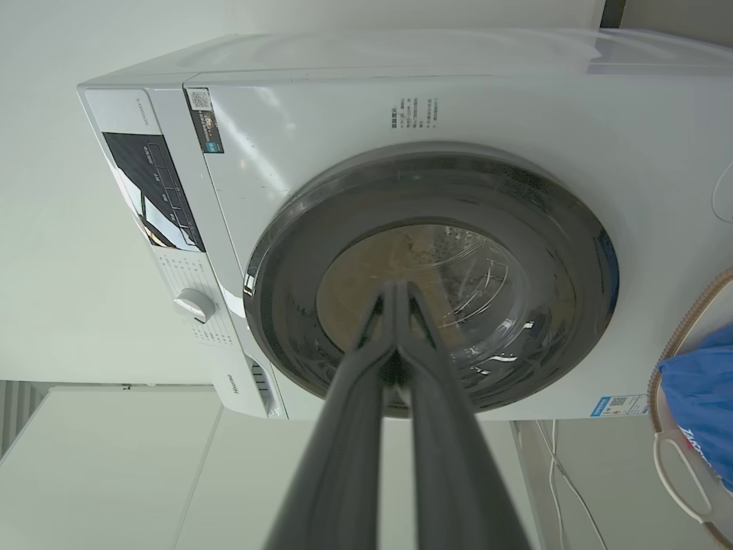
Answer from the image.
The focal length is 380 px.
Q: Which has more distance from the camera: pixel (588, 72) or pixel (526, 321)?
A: pixel (526, 321)
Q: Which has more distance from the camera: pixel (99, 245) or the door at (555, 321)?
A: pixel (99, 245)
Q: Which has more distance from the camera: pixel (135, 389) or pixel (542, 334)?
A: pixel (135, 389)
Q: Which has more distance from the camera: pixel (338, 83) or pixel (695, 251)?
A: pixel (695, 251)
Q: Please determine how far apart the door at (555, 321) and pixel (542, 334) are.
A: 1.3 inches
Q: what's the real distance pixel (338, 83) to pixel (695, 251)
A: 19.2 inches
